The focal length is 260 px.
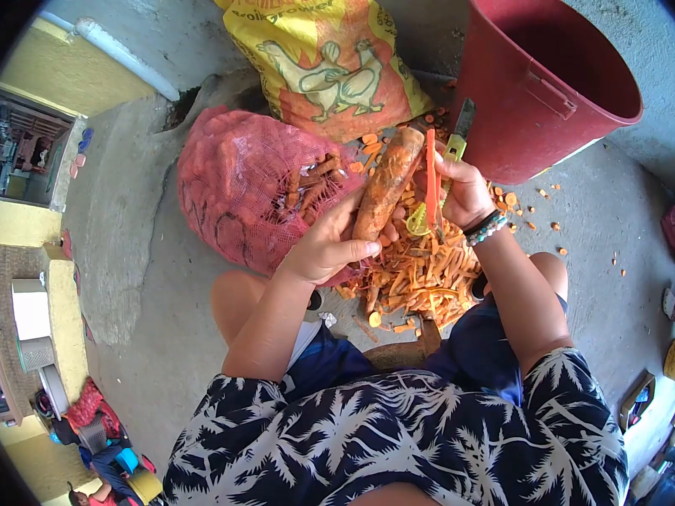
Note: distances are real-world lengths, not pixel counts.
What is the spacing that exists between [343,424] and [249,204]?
0.585 meters

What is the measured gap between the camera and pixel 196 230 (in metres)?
0.727

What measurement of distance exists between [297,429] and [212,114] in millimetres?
936

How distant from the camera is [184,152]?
2.142 feet

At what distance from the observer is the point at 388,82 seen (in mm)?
599

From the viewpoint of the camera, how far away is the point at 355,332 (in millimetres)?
803

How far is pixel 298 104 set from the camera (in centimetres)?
63.0

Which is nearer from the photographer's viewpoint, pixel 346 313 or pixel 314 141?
pixel 314 141

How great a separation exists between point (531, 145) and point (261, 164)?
67.0 centimetres

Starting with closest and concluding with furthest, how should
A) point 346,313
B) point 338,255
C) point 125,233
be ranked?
point 338,255 < point 346,313 < point 125,233

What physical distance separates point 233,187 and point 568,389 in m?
0.759

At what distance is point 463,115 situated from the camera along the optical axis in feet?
0.812

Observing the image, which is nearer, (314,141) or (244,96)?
(314,141)

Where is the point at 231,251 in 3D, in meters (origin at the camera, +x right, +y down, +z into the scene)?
(-0.306, -0.006, 0.706)

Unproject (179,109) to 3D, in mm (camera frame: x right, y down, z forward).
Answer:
(-990, -883, 1199)

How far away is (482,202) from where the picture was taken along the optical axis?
26.5 centimetres

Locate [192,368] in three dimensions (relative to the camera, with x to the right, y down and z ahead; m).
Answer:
(-0.683, 0.528, 0.982)

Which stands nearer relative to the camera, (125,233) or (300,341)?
(300,341)

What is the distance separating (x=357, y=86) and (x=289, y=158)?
265 mm

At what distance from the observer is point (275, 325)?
0.952ft

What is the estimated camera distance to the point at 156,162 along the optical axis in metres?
1.050

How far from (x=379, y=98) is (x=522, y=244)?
63.3cm

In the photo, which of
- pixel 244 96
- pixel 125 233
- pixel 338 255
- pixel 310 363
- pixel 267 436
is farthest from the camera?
pixel 125 233
